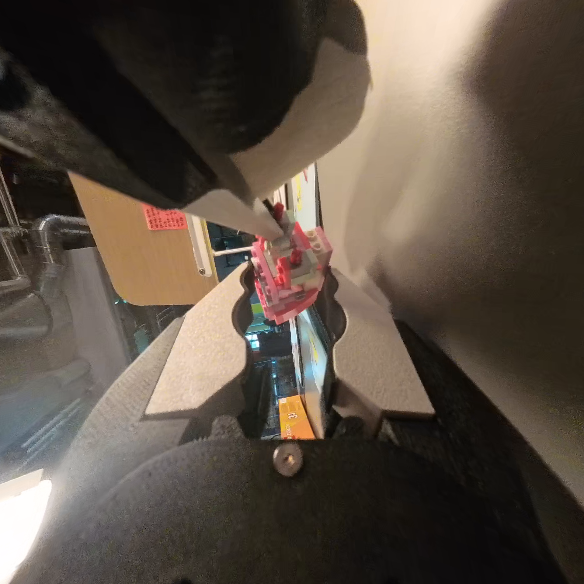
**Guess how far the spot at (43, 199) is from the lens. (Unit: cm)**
267.7

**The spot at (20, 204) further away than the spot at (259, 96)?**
Yes.

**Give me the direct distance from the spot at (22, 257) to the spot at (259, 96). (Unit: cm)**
343.1

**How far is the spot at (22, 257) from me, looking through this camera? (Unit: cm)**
232.1

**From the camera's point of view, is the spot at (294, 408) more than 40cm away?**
Yes.

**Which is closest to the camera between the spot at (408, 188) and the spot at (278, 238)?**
spot at (408, 188)

